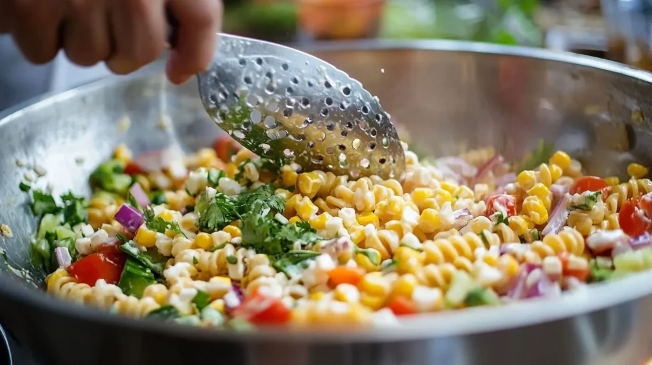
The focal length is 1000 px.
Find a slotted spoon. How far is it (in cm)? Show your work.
Location: (299, 109)
Edges: (172, 43), (403, 162)
Size in the image = √((403 − 172)² + (162 − 43)²) = 260 px
Actual size ≈ 14.6 cm
Distance from the camera = focal length × actual size / size in the image = 1000 × 14.6 / 260 = 56.2 cm
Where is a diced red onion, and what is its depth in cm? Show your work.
Location: (558, 217)
Edges: (546, 234), (570, 195)
Size in the image = √((570 − 546)² + (234 − 195)²) = 46 px
Actual size ≈ 2.5 cm
Distance from the camera = focal length × actual size / size in the image = 1000 × 2.5 / 46 = 54.3 cm
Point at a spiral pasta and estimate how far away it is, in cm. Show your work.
Location: (560, 243)
Edges: (531, 248), (583, 240)
Size in the image = √((583 − 531)² + (248 − 240)²) = 53 px
Actual size ≈ 2.7 cm
Distance from the camera = focal length × actual size / size in the image = 1000 × 2.7 / 53 = 50.9 cm
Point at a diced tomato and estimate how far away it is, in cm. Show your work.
Location: (98, 268)
Edges: (69, 272), (124, 264)
Size in the image = √((124 − 69)² + (272 − 264)²) = 56 px
Actual size ≈ 3.0 cm
Distance from the camera = focal length × actual size / size in the image = 1000 × 3.0 / 56 = 53.6 cm
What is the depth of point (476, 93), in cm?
65.9
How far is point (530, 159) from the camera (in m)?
0.635
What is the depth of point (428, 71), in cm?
66.9
